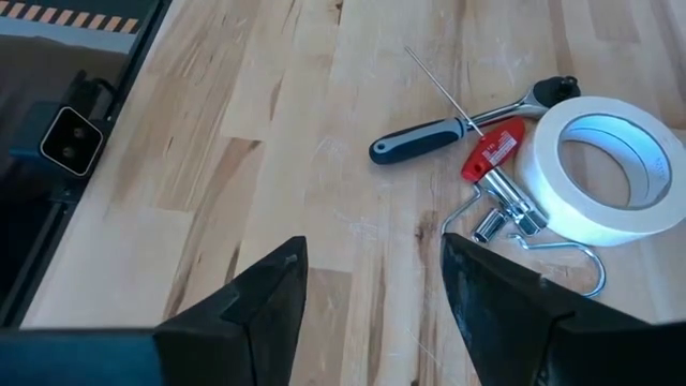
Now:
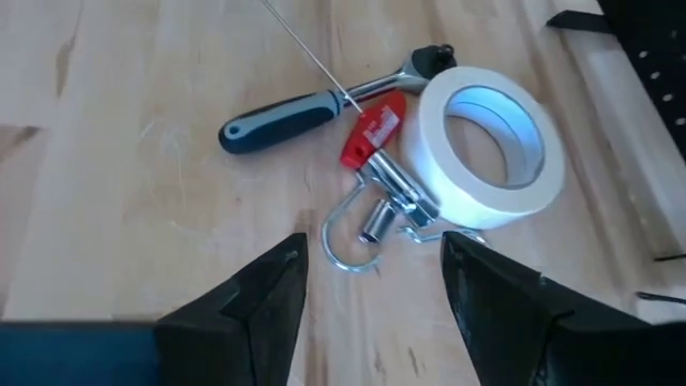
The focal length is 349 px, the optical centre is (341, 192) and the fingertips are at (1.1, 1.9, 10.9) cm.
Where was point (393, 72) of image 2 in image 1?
[515, 102]
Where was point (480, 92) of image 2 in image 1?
[602, 120]
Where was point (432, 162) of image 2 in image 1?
[543, 180]
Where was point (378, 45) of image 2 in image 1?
[504, 78]
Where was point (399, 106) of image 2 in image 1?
[517, 131]
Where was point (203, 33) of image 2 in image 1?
[361, 74]
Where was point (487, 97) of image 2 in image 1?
[609, 124]
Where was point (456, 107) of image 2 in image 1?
[575, 133]
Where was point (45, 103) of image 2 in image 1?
[263, 125]
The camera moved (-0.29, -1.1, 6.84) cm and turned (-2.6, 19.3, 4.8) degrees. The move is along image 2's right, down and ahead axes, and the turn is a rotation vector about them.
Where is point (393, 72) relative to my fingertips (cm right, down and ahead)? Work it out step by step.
Same point in image 1: (515, 102)
Lens distortion: small
Corrected for the turn = (515, 102) rotated by (2.6, -19.3, -4.8) degrees = (379, 86)
Parallax in x = 379 - 393 = -14 px
Pixels from centre = 379 - 341 = 38 px
Depth = (focal length × move right - pixels from centre × move ahead) / parallax = (349 × (-0.29) - 38 × 6.84) / (-14) = (-101.21 - 259.92) / (-14) = -361.13 / (-14) = 25.8 cm
Right of the camera = (x - centre x) × depth / focal length = (393 - 341) × 25.8 / 349 = 3.8 cm
Down from the camera = (y - centre y) × depth / focal length = (72 - 192) × 25.8 / 349 = -8.9 cm
From the fingertips = (right, down, depth) - fingertips = (3.8, -8.9, 25.8) - (1.1, 1.9, 10.9) = (2.7, -10.8, 14.9) cm
Would closing now pinch that exact spot? no
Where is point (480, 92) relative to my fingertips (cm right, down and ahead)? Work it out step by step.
Same point in image 1: (602, 120)
Lens distortion: small
Corrected for the turn = (602, 120) rotated by (2.6, -19.3, -4.8) degrees = (447, 102)
Parallax in x = 447 - 480 = -33 px
Pixels from centre = 447 - 341 = 106 px
Depth = (focal length × move right - pixels from centre × move ahead) / parallax = (349 × (-0.29) - 106 × 6.84) / (-33) = (-101.21 - 725.04) / (-33) = -826.25 / (-33) = 25.0 cm
Right of the camera = (x - centre x) × depth / focal length = (480 - 341) × 25.0 / 349 = 10.0 cm
Down from the camera = (y - centre y) × depth / focal length = (92 - 192) × 25.0 / 349 = -7.2 cm
From the fingertips = (right, down, depth) - fingertips = (10.0, -7.2, 25.0) - (1.1, 1.9, 10.9) = (8.9, -9.1, 14.1) cm
Would closing now pinch that exact spot? no
